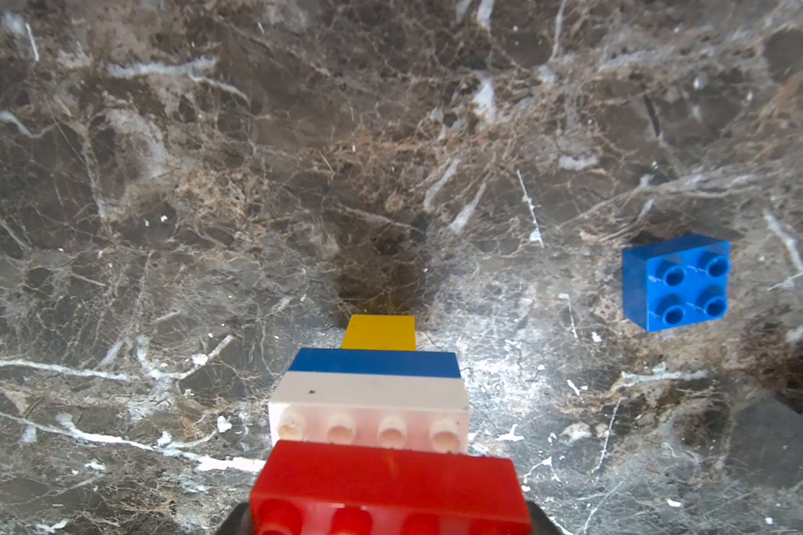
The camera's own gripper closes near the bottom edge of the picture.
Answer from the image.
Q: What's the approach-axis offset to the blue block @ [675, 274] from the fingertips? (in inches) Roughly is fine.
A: ~3 in
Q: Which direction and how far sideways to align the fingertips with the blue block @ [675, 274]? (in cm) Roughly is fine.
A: right by 12 cm
